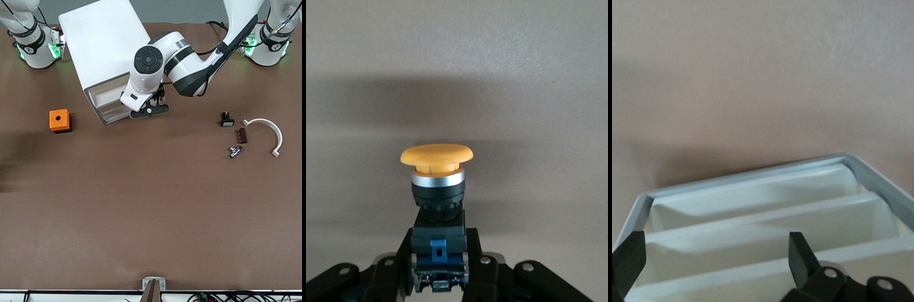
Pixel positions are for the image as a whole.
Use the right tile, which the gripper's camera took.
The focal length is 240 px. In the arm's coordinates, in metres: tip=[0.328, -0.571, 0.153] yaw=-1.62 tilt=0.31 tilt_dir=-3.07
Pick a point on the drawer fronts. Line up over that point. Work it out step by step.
Drawer fronts: pixel (737, 277)
Where the gripper would land: (718, 151)
Gap right in the image ≈ 0.013 m
Gap up in the image ≈ -0.038 m
Image right, in the arm's axes = (cos(yaw), sin(yaw)) = (cos(-1.62), sin(-1.62)) = (-0.049, -0.999)
Image up, in the arm's axes = (-sin(yaw), cos(yaw)) = (0.999, -0.049)
Move = gap right × image right + gap up × image up = 0.013 × (-0.049, -0.999) + (-0.038) × (0.999, -0.049) = (-0.039, -0.011) m
Goal = tip + move = (0.328, -0.571) + (-0.039, -0.011) = (0.289, -0.582) m
Length of the move = √((-0.039)² + (-0.011)²) = 0.041 m
Lined up before the move (within 0.02 m)? 0.041 ≥ 0.02, so no
